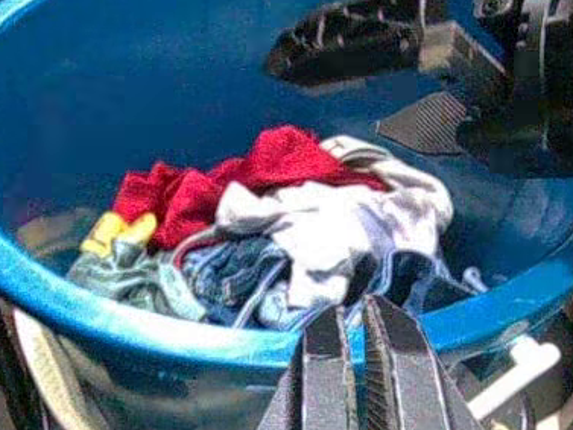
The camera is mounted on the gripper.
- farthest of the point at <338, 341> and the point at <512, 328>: The point at <512, 328>.
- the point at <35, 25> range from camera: 32.3 cm.
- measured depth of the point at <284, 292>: 32.4 cm.
